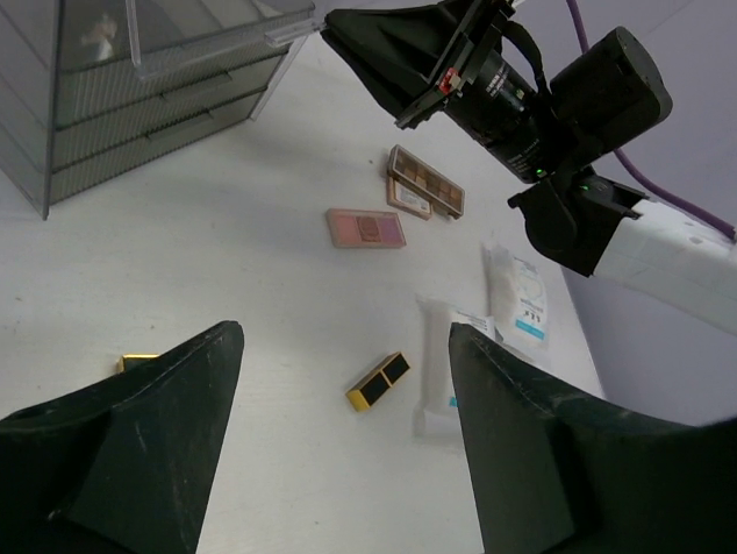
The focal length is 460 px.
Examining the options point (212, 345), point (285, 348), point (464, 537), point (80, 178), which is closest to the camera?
point (212, 345)

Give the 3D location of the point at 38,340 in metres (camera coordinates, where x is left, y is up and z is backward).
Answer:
(0.241, -0.046, -0.325)

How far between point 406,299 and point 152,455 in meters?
0.474

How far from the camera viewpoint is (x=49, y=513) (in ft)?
0.204

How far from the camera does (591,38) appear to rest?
0.779 metres

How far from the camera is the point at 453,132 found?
0.762m

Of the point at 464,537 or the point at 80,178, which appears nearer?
the point at 80,178

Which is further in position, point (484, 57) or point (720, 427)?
point (484, 57)

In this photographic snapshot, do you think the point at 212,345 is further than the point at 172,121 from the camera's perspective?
No

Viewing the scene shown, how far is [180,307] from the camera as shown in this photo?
1.293 feet

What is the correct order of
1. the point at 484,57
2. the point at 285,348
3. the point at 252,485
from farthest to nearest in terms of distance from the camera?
1. the point at 285,348
2. the point at 252,485
3. the point at 484,57

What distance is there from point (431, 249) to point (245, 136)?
0.904ft

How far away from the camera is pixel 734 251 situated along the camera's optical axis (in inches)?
11.77

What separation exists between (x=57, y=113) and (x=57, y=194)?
0.105 metres

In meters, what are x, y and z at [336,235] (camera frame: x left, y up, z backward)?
(0.036, 0.047, -0.520)

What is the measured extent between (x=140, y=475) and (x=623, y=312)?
0.834 meters

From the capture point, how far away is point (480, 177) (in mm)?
757

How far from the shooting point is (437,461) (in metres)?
0.490

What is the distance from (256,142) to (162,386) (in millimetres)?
462

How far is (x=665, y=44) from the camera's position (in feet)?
2.472

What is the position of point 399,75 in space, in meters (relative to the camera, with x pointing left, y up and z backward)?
(-0.021, 0.138, -0.312)

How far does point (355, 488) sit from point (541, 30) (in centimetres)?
73.6

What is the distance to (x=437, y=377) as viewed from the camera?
53.7 cm
